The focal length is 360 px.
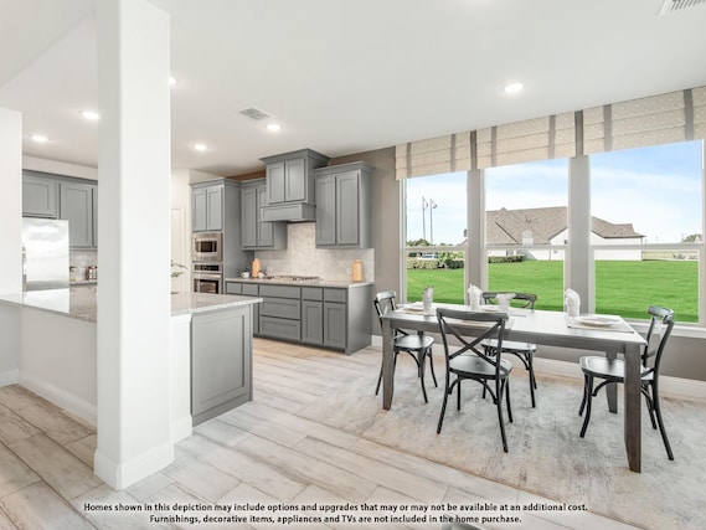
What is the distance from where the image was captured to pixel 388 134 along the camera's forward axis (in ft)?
14.7

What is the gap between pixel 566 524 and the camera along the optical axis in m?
1.75

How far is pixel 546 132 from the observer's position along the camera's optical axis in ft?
13.0

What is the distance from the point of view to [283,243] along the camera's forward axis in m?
5.78

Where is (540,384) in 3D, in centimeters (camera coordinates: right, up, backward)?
(182, -117, -360)

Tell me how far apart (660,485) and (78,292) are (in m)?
4.82

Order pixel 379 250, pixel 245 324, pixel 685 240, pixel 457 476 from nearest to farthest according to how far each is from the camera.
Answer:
pixel 457 476, pixel 245 324, pixel 685 240, pixel 379 250

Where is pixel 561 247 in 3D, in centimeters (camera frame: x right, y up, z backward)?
(227, 19, -405)

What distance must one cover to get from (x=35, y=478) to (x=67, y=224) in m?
3.98

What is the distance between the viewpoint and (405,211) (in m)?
5.02

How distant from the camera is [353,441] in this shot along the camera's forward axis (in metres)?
2.43

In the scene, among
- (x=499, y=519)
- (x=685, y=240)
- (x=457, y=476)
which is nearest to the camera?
(x=499, y=519)

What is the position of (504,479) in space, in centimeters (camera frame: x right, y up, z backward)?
(85, -121, -207)

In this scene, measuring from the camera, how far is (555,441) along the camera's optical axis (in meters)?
2.49

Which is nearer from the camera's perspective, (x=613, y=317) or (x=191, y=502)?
(x=191, y=502)

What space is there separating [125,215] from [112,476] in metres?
1.41

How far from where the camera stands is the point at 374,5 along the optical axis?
86.5 inches

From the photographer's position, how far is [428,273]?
4935mm

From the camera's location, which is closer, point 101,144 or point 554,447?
point 101,144

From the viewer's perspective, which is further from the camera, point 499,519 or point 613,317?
point 613,317

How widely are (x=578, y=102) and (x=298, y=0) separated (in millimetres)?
2903

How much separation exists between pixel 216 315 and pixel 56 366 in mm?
1547

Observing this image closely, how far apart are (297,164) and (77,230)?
3471 mm
